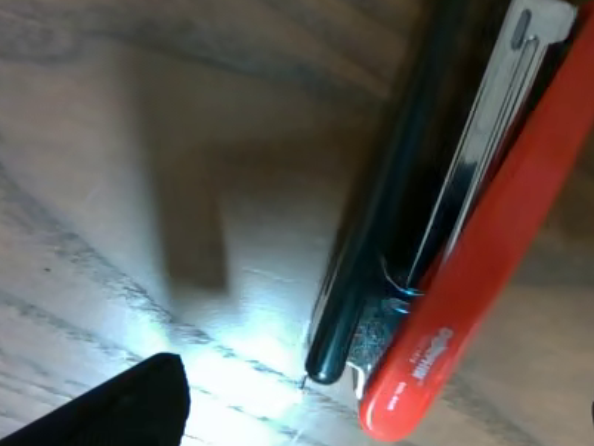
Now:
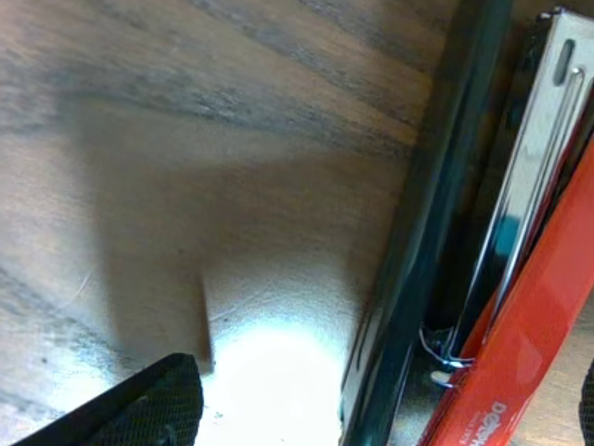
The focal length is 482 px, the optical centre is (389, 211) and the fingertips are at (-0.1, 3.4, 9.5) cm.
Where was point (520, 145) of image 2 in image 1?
[478, 103]
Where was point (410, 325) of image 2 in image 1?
[370, 256]
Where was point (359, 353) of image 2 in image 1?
[328, 285]
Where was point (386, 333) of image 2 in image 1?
[350, 261]
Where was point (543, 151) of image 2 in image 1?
[498, 109]
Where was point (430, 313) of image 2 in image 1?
[394, 250]
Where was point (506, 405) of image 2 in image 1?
[452, 330]
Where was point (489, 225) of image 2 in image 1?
[446, 175]
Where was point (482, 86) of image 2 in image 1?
[445, 49]
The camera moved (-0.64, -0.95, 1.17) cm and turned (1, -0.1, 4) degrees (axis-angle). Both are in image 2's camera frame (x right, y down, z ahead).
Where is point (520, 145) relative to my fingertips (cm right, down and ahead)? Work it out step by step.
Same point in image 1: (478, 103)
Lens distortion: small
With the camera's turn undone = (478, 103) rotated by (-1, 0.1, -4) degrees = (471, 106)
Disparity in x = 471 - 520 = -49 px
Pixels from centre = 471 - 389 = 82 px
Depth = (focal length * move right - pixels from centre * move ahead) / disparity = (482 * (-0.64) - 82 * 1.17) / (-49) = (-308.48 - 95.94) / (-49) = -404.42 / (-49) = 8.3 cm
Right of the camera = (x - centre x) * depth / focal length = (520 - 389) * 8.3 / 482 = 2.3 cm
Down from the camera = (y - centre y) * depth / focal length = (145 - 211) * 8.3 / 482 = -1.1 cm
Offset = (right, down, depth) - fingertips = (2.3, -1.1, 8.3) - (-0.1, 3.4, 9.5) = (2.4, -4.5, -1.2) cm
Between the fingers? no
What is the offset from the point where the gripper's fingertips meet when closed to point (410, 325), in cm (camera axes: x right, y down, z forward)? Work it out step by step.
Same point in image 1: (370, 256)
Lens distortion: small
With the camera's turn undone = (370, 256) rotated by (-1, 0.1, -4) degrees = (374, 266)
Disparity in y = 266 - 325 = -59 px
Pixels from centre = 266 - 211 = 55 px
Depth = (focal length * move down - pixels from centre * move ahead) / disparity = (482 * (-0.95) - 55 * 1.17) / (-59) = (-457.9 - 64.35) / (-59) = -522.25 / (-59) = 8.9 cm
Right of the camera = (x - centre x) * depth / focal length = (410 - 389) * 8.9 / 482 = 0.4 cm
Down from the camera = (y - centre y) * depth / focal length = (325 - 211) * 8.9 / 482 = 2.1 cm
Offset = (right, down, depth) - fingertips = (0.4, 2.1, 8.9) - (-0.1, 3.4, 9.5) = (0.5, -1.3, -0.6) cm
Between the fingers? maybe
